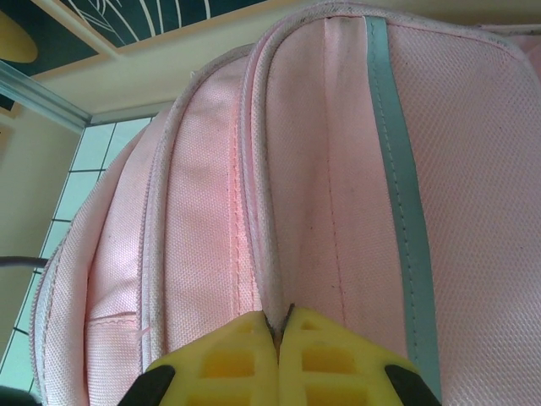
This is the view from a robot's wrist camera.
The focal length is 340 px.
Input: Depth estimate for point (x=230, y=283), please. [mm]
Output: Estimated at 114mm.
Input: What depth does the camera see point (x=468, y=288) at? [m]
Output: About 0.107m.
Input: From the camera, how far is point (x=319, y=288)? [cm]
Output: 11.1cm from the camera.
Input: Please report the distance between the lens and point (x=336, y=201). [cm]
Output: I'd estimate 12.1cm.
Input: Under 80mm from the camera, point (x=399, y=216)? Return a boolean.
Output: False
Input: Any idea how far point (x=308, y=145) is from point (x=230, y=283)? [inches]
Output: 2.2in
